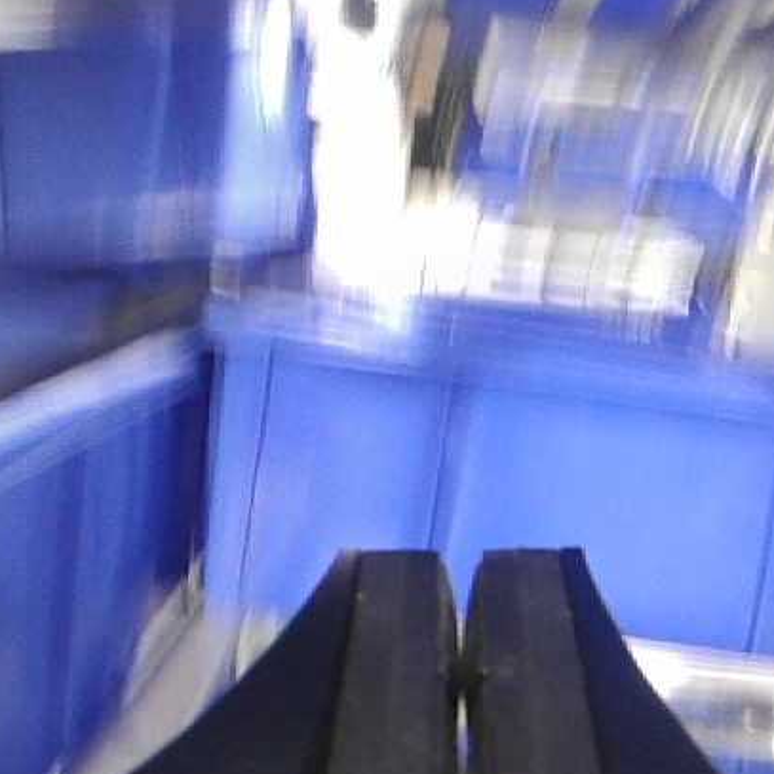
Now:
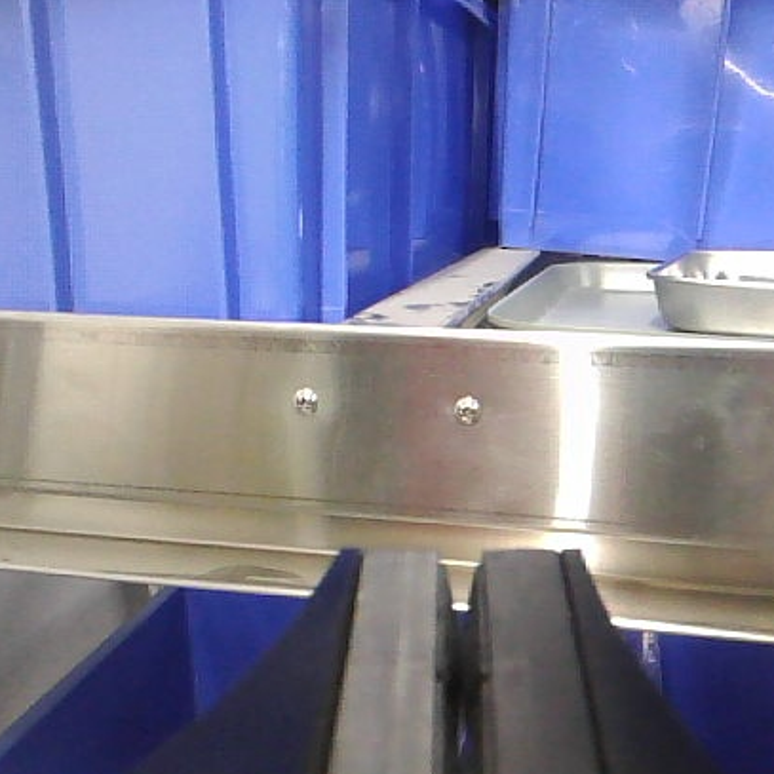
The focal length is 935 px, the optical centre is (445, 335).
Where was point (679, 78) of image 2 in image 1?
[400, 454]
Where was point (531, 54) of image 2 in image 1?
[248, 420]
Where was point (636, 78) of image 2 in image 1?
[356, 451]
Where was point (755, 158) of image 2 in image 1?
[473, 535]
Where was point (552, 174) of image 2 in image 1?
[266, 542]
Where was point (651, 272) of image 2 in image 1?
hidden
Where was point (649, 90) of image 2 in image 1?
[369, 462]
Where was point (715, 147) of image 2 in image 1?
[434, 522]
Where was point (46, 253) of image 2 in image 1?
out of view
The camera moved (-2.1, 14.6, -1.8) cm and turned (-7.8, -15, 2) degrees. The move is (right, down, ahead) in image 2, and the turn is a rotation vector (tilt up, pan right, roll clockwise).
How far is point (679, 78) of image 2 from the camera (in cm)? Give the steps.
In image 1: (400, 454)
Lens distortion: small
Without the rotation = (400, 454) rotated by (7.8, 15, -2) degrees = (650, 324)
Shift in y = 324 - 78 = 246 px
Pixels from centre = 324 - 335 = -11 px
Depth = (focal length * move down - pixels from centre * move ahead) / shift = (935 * 14.6 - (-11) * (-1.8)) / 246 = (13651 - 19.8) / 246 = 13631.2 / 246 = 55.4 cm
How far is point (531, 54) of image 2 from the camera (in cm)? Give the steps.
In image 1: (248, 420)
Lens distortion: small
Without the rotation = (248, 420) rotated by (7.8, 15, -2) degrees = (497, 294)
Shift in y = 294 - 54 = 240 px
Pixels from centre = 294 - 335 = -41 px
Depth = (focal length * move down - pixels from centre * move ahead) / shift = (935 * 14.6 - (-41) * (-1.8)) / 240 = (13651 - 73.8) / 240 = 13577.2 / 240 = 56.6 cm
